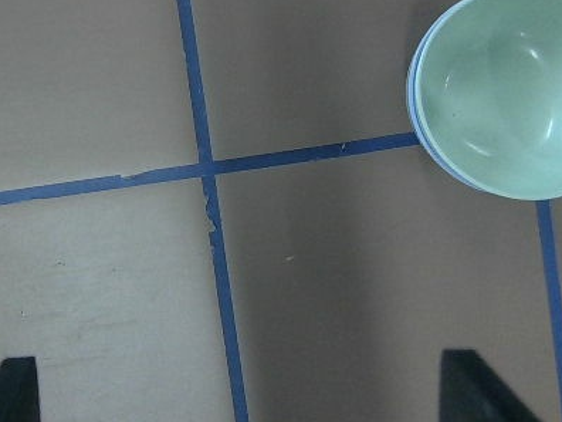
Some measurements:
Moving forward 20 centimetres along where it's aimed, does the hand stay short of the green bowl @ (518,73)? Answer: Yes
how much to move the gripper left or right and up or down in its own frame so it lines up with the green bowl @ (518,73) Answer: 22.2 centimetres to the right and 6.4 centimetres up
